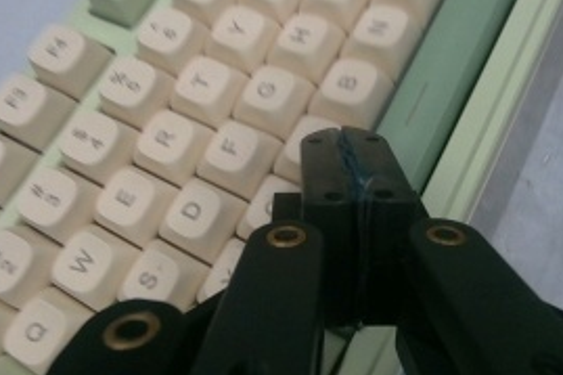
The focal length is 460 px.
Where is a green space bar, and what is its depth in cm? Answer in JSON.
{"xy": [440, 76], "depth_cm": 11.5}
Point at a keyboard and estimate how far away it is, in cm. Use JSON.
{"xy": [224, 49], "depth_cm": 12.8}
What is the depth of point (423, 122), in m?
0.11
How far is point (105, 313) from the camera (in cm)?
6.4
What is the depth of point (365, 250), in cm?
8.4
